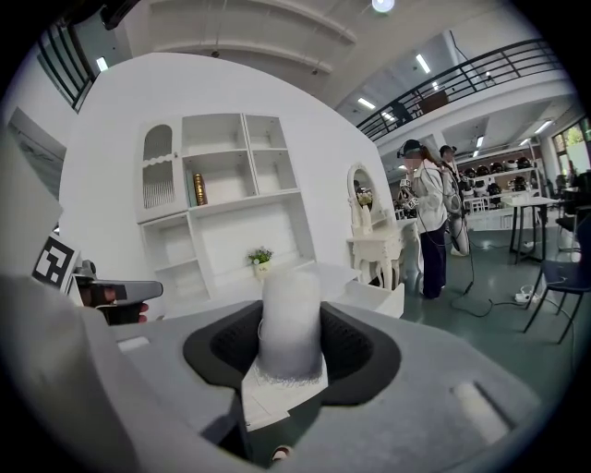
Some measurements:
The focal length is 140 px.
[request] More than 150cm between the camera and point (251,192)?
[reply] No.
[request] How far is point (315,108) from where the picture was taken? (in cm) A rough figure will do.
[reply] Its depth is about 135cm.
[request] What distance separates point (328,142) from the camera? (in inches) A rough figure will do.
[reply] Roughly 54in.
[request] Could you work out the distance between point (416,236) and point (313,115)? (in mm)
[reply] They're about 1916mm apart.
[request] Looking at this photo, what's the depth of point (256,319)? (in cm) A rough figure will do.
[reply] Roughly 9cm.
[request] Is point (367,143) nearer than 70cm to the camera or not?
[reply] No.
